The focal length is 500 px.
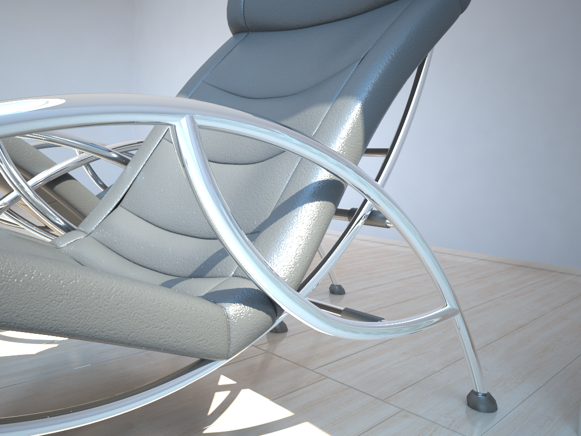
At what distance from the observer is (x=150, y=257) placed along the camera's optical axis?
3.37 ft

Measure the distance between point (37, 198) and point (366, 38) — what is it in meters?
0.83

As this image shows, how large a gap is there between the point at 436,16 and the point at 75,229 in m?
0.96

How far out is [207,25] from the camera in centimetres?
553

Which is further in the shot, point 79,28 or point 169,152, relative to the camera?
point 79,28

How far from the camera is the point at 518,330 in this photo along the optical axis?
193 cm

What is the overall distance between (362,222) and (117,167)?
246 inches

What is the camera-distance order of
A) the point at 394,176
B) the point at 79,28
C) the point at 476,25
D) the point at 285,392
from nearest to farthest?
1. the point at 285,392
2. the point at 476,25
3. the point at 394,176
4. the point at 79,28

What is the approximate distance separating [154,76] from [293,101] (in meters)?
5.75

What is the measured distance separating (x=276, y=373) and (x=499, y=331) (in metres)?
0.95

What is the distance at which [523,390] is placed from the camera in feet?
4.60

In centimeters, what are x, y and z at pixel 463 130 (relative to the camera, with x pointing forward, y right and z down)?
(352, 121, -61)

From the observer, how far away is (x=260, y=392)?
1328 millimetres

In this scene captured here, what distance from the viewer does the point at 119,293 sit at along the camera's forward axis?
57 cm

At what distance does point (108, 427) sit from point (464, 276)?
89.6 inches

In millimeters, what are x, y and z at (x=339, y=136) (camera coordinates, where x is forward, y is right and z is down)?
(863, 84, -140)

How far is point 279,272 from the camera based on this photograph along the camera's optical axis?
0.76 m

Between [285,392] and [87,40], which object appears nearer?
[285,392]

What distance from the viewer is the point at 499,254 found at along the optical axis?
3385 mm

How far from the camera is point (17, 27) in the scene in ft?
18.5

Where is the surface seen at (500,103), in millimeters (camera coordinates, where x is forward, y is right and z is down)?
(3333, 1393, -757)

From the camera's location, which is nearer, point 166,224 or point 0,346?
point 166,224

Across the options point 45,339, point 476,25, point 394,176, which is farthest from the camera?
point 394,176
